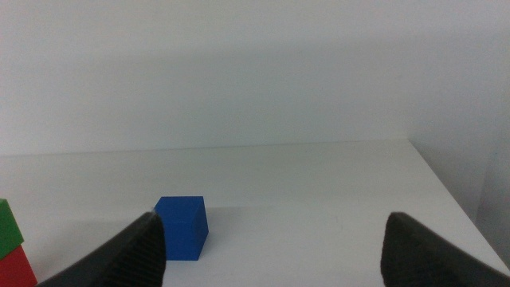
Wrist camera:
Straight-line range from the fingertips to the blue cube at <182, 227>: 10.6 in.
